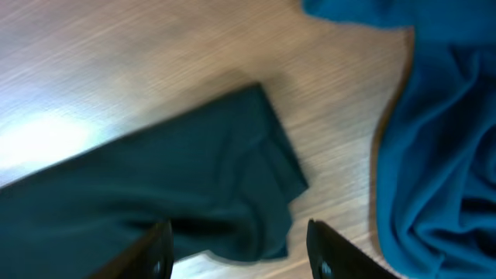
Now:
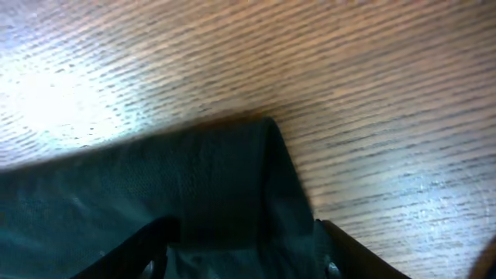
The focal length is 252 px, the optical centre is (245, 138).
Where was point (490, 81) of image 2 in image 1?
[351, 54]
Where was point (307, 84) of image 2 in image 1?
[274, 67]
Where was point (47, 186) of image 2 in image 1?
[147, 141]
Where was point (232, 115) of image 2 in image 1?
[241, 86]
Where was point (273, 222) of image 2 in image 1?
[270, 139]
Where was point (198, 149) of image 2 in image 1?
[227, 106]
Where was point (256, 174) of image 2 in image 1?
[257, 113]
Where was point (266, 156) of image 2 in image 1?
[261, 103]
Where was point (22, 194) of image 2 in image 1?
[132, 149]
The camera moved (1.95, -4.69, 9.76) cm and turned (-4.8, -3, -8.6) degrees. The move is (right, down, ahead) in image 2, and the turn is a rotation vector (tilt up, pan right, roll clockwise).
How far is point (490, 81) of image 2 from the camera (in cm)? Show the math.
Same point in image 1: (351, 54)
Lens distortion: small
Without the rotation = (351, 54) rotated by (4.8, 3, 8.6) degrees = (384, 46)
Disparity in x = 384 − 490 = -106 px
Pixels from centre = 384 − 245 = 139 px
Depth = (focal length × move right − pixels from centre × move ahead) / disparity = (252 × 1.95 − 139 × 9.76) / (-106) = (491.4 − 1356.64) / (-106) = -865.24 / (-106) = 8.2 cm
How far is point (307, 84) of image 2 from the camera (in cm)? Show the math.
Same point in image 1: (274, 67)
Lens distortion: small
Without the rotation = (274, 67) rotated by (4.8, 3, 8.6) degrees = (301, 49)
Disparity in y = 49 − 84 = -35 px
Pixels from centre = 49 − 138 = -89 px
Depth = (focal length × move down − pixels from centre × move ahead) / disparity = (252 × (-4.69) − (-89) × 9.76) / (-35) = (-1181.88 − (-868.64)) / (-35) = -313.24 / (-35) = 8.9 cm
